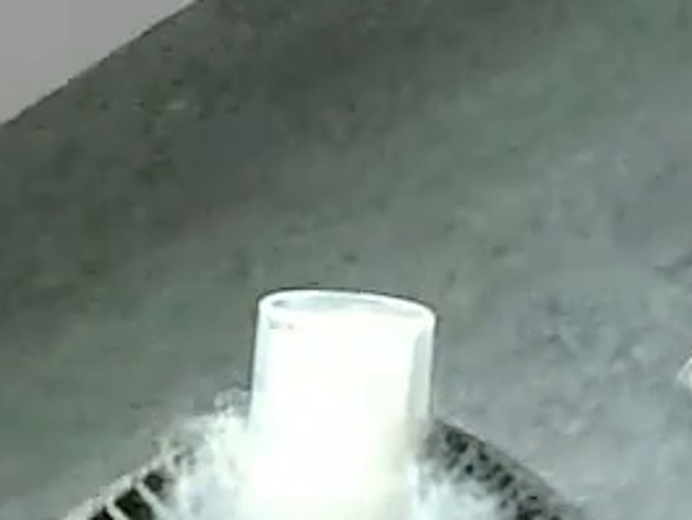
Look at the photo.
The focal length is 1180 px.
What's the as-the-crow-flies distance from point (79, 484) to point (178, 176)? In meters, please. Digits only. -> 0.128
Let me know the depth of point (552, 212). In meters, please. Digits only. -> 0.426
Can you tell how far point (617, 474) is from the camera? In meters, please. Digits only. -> 0.377
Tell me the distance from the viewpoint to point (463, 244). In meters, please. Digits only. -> 0.426
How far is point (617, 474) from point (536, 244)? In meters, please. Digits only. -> 0.087
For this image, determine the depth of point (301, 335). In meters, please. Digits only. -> 0.125
